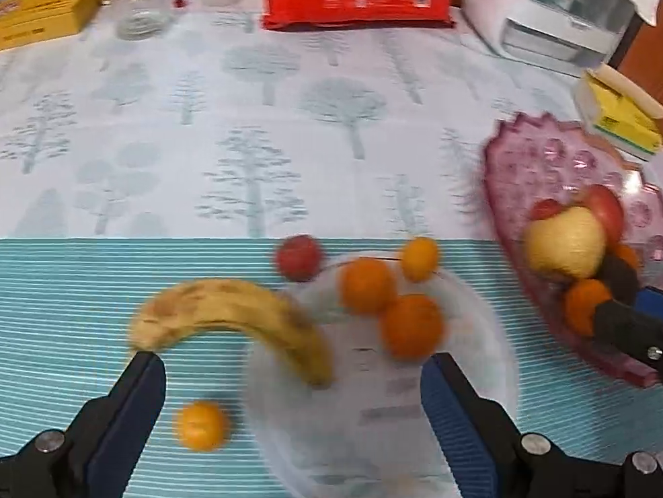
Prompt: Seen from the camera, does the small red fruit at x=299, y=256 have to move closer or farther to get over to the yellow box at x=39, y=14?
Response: farther

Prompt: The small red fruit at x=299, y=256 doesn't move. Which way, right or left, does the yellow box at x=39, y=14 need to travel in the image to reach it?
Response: right

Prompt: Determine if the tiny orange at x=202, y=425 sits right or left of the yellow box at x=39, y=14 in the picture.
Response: right

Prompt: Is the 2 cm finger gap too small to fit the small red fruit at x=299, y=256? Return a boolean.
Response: True

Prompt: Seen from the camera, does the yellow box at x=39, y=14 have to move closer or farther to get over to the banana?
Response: closer

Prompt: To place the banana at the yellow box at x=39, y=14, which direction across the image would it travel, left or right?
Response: left

